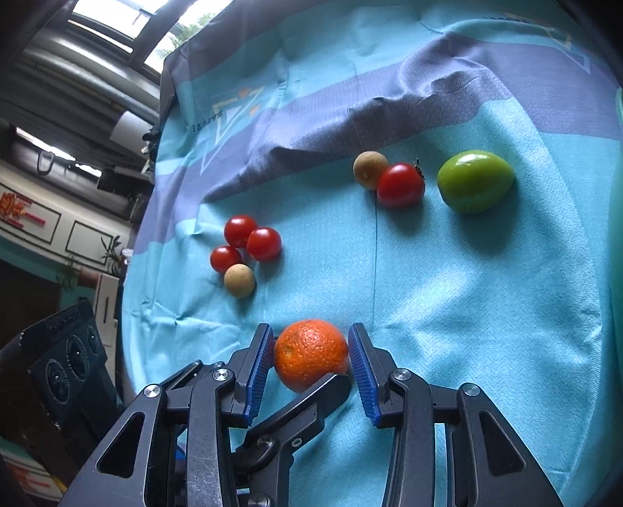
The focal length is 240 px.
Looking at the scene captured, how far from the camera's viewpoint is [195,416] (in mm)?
55

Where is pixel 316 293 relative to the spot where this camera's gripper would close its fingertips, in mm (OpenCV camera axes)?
(3, -19, 29)

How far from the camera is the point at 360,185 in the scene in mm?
156

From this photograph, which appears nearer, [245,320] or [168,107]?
[245,320]

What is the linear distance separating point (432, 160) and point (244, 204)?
0.166 meters

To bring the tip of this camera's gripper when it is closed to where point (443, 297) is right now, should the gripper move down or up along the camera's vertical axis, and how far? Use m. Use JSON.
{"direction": "up", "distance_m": 0.021}

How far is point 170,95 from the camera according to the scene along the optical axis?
40.6 cm

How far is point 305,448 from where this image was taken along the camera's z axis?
0.376 ft

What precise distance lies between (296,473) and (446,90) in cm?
26.8

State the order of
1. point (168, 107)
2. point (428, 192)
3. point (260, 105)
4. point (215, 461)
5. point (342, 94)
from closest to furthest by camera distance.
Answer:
point (215, 461) < point (428, 192) < point (342, 94) < point (260, 105) < point (168, 107)

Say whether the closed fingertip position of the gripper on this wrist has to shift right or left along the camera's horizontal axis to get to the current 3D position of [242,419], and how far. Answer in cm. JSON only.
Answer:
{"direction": "left", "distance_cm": 2.3}

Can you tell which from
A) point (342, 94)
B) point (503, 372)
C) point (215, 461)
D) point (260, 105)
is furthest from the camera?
point (260, 105)

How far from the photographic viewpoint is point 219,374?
0.076m

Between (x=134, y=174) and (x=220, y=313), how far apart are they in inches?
52.00

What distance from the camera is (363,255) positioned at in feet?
0.488

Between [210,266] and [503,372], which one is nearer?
[503,372]

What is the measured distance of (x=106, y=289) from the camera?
143.4 centimetres

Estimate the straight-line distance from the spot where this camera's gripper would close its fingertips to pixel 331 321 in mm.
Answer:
20

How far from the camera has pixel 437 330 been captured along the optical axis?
0.107 meters

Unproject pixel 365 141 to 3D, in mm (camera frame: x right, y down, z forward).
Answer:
(40, -91, 155)

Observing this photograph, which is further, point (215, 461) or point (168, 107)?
point (168, 107)

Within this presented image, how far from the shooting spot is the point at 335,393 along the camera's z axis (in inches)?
3.82

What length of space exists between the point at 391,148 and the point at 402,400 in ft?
0.503

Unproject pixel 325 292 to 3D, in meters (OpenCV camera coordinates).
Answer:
(0.010, 0.016, 0.155)

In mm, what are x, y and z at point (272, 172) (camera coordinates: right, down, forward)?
(-32, -82, 195)

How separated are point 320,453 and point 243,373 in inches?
3.05

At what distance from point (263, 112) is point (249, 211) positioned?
0.563 ft
